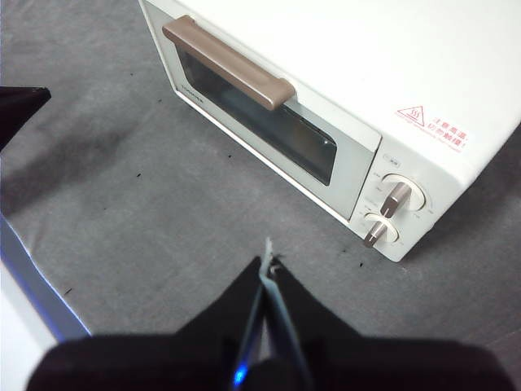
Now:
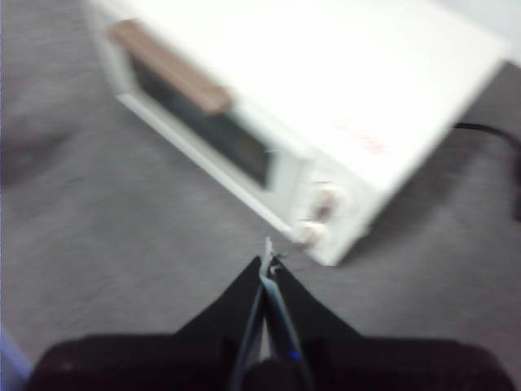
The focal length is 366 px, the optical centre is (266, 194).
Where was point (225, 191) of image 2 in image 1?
[280, 184]
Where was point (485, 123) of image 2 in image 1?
out of view
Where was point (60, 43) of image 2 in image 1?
[117, 43]
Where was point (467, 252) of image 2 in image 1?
out of view
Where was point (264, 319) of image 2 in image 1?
on the gripper
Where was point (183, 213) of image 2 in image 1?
[239, 206]
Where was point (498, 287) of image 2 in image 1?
out of view
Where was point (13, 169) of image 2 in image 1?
[79, 166]
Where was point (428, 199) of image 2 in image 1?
[502, 189]
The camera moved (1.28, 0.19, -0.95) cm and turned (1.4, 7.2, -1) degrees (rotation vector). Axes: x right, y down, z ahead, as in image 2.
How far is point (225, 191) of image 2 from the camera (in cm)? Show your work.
Same point in image 1: (280, 184)
Lens distortion: small
With the camera's turn undone = (280, 184) rotated by (-1.4, -7.2, 1) degrees = (234, 193)
Parallax in x = 234 − 225 = 9 px, too small to triangulate
Depth ≈ 46.8 cm
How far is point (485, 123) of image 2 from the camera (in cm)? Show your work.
Same point in image 1: out of view, so can't triangulate
Depth ≈ 55.2 cm
